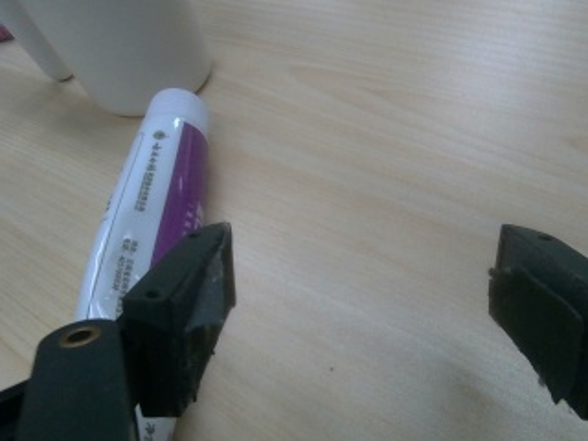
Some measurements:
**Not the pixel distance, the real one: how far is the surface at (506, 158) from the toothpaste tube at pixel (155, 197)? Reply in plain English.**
They're about 14.2 centimeters apart.

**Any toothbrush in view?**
No

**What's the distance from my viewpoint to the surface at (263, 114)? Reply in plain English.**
The surface at (263, 114) sits about 20.6 centimeters away.

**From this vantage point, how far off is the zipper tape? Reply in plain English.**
I don't see the zipper tape anywhere in the frame.

